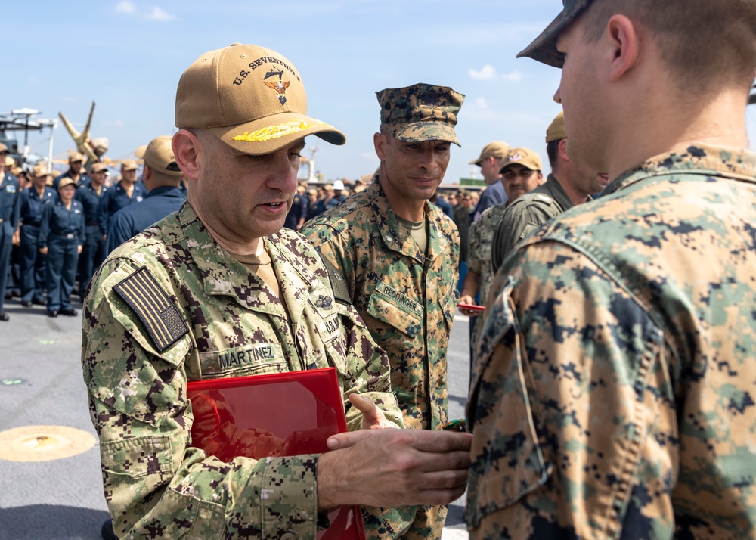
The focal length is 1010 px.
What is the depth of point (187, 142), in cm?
134.9
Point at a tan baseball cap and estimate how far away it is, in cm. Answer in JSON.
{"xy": [249, 100], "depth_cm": 130.2}
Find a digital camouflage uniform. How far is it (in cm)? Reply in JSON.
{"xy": [211, 349], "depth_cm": 124.5}
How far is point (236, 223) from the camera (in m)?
1.357
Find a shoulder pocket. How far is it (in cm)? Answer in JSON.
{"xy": [497, 432], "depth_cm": 90.4}
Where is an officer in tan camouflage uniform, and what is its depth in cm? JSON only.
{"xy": [404, 265], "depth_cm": 202.2}
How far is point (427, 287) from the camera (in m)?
2.047
